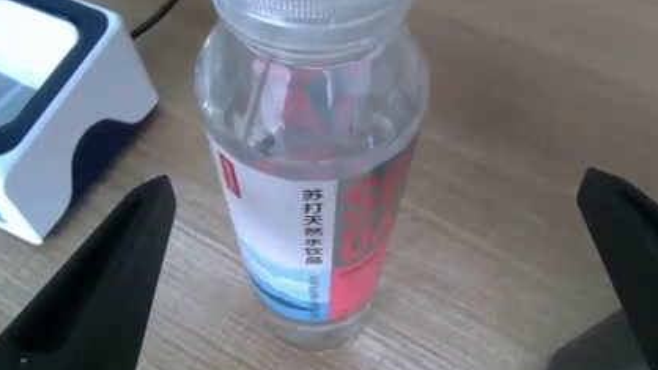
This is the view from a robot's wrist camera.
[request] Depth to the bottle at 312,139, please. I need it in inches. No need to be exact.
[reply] 5in
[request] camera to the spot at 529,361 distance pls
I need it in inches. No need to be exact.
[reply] 10in
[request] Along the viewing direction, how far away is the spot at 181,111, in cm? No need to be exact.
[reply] 32cm
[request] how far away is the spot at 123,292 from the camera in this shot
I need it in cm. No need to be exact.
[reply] 10cm
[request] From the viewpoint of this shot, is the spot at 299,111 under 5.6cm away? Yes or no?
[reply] No
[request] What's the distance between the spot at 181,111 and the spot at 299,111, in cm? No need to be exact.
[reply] 23cm
